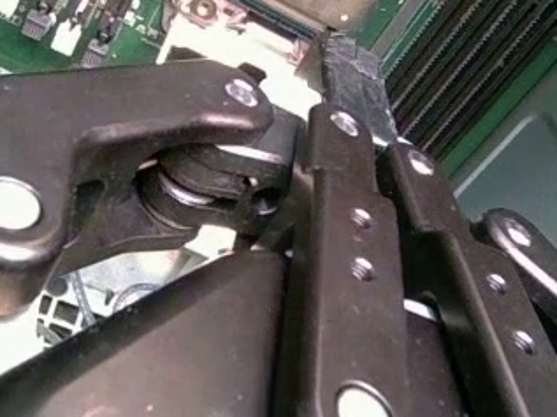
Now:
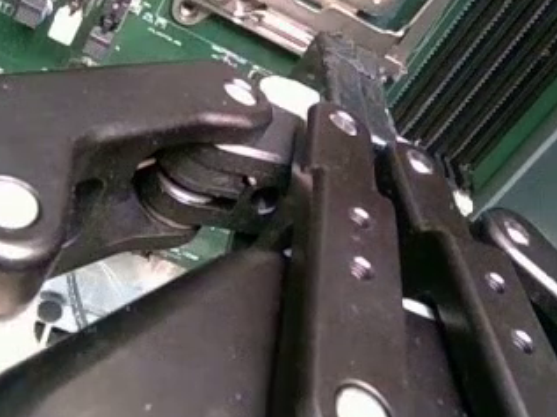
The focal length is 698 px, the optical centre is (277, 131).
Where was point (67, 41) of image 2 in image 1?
[68, 52]
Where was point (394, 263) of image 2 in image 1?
on the gripper
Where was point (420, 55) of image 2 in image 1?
[386, 64]
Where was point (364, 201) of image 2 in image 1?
on the gripper
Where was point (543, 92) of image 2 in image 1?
[499, 98]
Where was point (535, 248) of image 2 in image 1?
on the gripper
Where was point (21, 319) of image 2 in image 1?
on the gripper
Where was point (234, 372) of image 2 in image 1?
on the gripper
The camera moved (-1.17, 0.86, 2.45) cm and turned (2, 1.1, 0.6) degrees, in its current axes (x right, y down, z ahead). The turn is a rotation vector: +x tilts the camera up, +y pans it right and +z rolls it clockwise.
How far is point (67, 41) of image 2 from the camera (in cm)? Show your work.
In image 1: (68, 52)
Lens distortion: small
Without the rotation = (68, 52) rotated by (-2, -1.1, -0.6) degrees = (53, 78)
Parallax in y = 78 - 41 = 37 px
Pixels from centre = 78 - 131 = -53 px
Depth = (focal length * move down - pixels from centre * move ahead) / parallax = (698 * 0.86 - (-53) * 2.45) / 37 = (600.28 - (-129.85)) / 37 = 730.13 / 37 = 19.7 cm
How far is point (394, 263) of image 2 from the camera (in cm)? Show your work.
In image 1: it moves with the camera, so can't triangulate
Estimated depth ~ 9.0 cm
